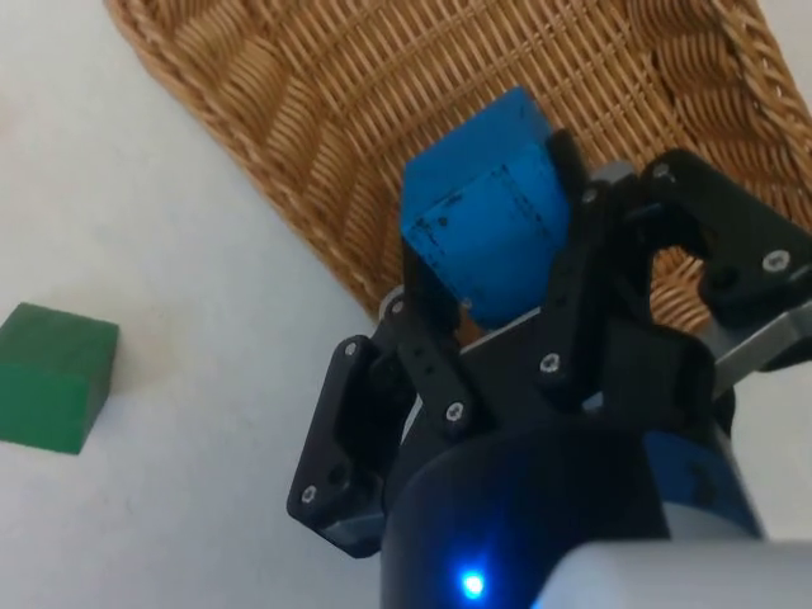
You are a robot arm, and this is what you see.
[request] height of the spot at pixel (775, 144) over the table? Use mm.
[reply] About 48 mm.
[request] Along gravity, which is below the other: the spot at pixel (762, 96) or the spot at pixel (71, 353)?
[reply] The spot at pixel (71, 353).
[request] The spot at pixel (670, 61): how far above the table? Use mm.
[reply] About 21 mm.
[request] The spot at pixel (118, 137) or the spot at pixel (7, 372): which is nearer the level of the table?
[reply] The spot at pixel (118, 137).
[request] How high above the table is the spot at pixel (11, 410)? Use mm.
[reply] About 49 mm.
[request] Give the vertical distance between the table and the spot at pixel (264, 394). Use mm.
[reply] About 0 mm.
